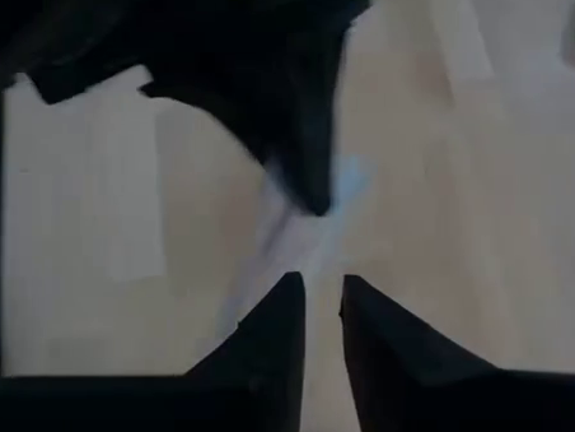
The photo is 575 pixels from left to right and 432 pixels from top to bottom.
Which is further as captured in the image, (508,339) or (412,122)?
(412,122)

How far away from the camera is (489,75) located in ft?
1.227

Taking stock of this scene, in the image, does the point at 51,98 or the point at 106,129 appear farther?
the point at 106,129

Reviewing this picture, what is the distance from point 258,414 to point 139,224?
0.295m

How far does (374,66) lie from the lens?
1.203 ft

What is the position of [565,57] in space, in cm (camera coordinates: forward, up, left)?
(38.6, 14.6, -25.7)

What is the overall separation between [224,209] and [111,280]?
9.9 cm

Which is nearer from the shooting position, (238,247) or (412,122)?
(238,247)

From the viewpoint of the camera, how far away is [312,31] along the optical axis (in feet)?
0.381

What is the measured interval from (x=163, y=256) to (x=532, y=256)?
29.0 centimetres

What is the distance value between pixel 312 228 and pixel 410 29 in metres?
0.210

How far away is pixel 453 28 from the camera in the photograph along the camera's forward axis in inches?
15.14

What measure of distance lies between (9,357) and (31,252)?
0.074 meters

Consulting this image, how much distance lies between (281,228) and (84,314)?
0.157 meters

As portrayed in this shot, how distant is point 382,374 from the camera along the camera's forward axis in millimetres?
69

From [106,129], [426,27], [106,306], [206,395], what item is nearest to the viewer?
[206,395]

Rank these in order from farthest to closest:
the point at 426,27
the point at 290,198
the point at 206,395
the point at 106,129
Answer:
the point at 426,27 > the point at 106,129 > the point at 290,198 > the point at 206,395

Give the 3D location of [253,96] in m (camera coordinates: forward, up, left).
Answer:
(0.136, 0.039, 0.011)

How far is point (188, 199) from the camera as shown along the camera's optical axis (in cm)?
32.2

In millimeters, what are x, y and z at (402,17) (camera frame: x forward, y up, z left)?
(383, 183, -106)

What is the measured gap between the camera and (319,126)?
0.148 m

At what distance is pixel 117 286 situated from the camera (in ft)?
0.984

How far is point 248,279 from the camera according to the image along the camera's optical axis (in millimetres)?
309
